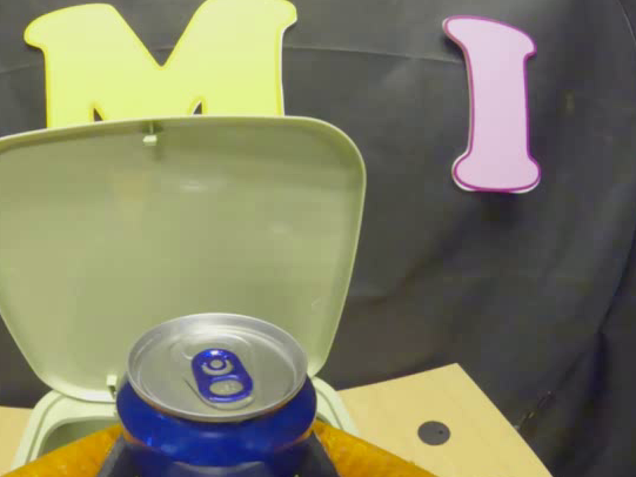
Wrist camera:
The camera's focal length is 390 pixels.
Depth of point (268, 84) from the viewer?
~42.2 centimeters.
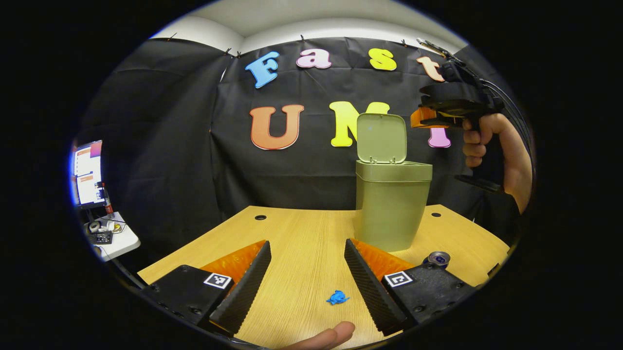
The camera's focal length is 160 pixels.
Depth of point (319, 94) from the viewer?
~72.1 centimeters.
